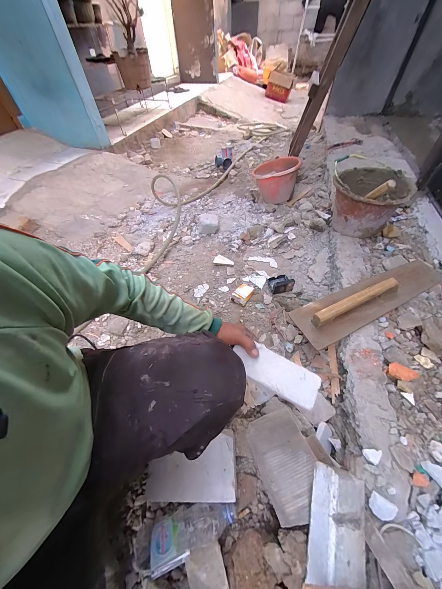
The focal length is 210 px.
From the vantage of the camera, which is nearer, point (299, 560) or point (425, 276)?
point (299, 560)

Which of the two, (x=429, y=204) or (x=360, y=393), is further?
(x=429, y=204)

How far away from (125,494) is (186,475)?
0.199 meters

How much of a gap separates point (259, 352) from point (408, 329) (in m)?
0.516

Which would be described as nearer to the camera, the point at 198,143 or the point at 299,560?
the point at 299,560

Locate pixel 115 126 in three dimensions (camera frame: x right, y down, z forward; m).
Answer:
(-1.086, -1.726, 2.193)

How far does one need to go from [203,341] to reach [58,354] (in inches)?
6.71

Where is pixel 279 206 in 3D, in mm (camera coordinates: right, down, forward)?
(384, -573, 1391)

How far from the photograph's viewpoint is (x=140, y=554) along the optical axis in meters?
0.437

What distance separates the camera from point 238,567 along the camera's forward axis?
0.413 meters

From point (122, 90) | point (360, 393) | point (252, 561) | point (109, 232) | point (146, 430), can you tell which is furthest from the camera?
point (122, 90)

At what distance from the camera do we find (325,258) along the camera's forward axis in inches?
39.23

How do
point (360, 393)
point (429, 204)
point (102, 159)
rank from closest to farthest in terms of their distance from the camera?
point (360, 393)
point (429, 204)
point (102, 159)

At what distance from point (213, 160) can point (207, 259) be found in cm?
137.0

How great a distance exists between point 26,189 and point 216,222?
132.5cm

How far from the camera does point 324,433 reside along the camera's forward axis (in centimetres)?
59.0

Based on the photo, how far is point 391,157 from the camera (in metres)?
1.456

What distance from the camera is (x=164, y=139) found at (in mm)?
2370

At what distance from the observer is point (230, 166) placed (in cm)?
183.4

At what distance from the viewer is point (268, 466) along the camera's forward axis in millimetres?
494

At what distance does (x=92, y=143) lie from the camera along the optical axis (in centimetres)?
182.0

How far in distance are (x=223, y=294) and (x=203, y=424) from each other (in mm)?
685

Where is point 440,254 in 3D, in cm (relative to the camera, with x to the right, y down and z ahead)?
(87.9, -16.2, 85.6)
